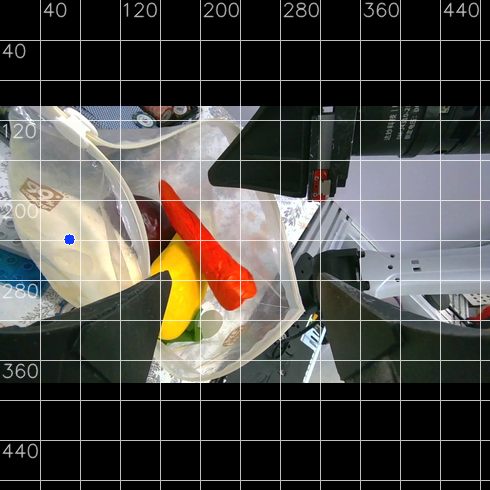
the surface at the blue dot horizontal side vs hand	Left
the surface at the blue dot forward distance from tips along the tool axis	3 cm
